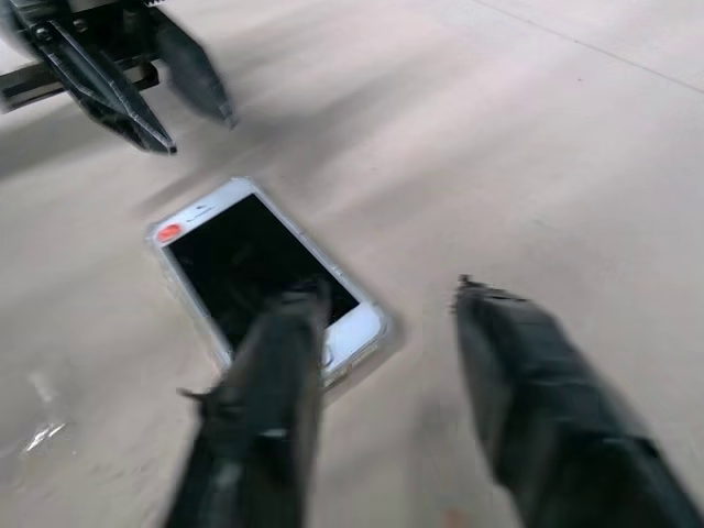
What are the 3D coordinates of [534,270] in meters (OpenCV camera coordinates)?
(0.070, 0.002, 0.161)

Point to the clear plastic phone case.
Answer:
(385, 329)

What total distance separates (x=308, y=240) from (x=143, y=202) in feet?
0.332

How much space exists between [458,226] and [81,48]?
0.164 meters

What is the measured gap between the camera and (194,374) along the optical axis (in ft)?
0.537

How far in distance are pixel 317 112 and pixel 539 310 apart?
20.1 centimetres

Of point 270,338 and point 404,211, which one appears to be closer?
point 270,338

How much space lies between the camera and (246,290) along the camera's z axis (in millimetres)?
177

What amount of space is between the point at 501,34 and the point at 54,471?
1.006 ft

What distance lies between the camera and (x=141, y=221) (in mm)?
221

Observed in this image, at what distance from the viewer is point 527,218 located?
0.177m

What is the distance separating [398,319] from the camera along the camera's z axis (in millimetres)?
160

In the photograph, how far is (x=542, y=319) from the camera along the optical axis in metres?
0.075

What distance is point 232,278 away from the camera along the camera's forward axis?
182 mm

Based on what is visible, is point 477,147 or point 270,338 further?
point 477,147

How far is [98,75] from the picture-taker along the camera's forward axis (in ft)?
0.535

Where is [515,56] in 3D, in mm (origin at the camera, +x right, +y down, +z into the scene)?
(96, -117, 244)

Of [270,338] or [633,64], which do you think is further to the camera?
[633,64]
